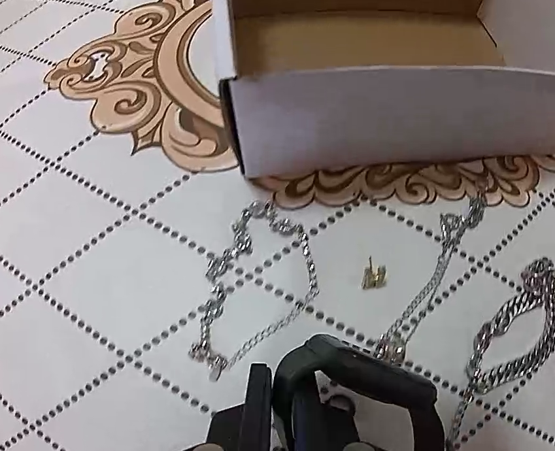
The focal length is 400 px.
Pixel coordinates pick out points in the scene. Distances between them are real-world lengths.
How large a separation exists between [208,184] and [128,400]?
0.344 ft

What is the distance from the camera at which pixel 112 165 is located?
0.632ft

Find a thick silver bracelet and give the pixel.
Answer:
(516, 329)

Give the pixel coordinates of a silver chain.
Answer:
(255,297)

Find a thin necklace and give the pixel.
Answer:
(437, 270)

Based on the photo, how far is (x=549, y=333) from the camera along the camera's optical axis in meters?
0.156

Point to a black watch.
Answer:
[378, 382]

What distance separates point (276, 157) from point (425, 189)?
7.4 centimetres

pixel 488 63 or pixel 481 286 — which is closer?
pixel 481 286

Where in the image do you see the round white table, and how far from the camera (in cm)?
(46, 282), 17.0 cm

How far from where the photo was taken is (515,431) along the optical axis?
14.2 centimetres

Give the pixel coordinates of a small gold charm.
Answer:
(374, 276)

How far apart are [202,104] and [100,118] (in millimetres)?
59

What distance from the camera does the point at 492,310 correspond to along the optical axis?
16.4 cm

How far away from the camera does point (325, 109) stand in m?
0.143

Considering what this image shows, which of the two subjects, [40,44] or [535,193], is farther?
[40,44]

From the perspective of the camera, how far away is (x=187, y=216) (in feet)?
0.596

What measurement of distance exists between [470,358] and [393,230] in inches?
2.67

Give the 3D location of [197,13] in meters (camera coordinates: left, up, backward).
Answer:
(0.052, 0.141, -0.234)

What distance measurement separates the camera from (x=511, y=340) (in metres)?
0.158

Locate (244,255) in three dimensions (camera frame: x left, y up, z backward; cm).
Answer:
(1.4, -1.3, -17.4)

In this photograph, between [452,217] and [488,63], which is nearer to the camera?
[452,217]

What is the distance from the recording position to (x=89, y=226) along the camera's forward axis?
181 mm
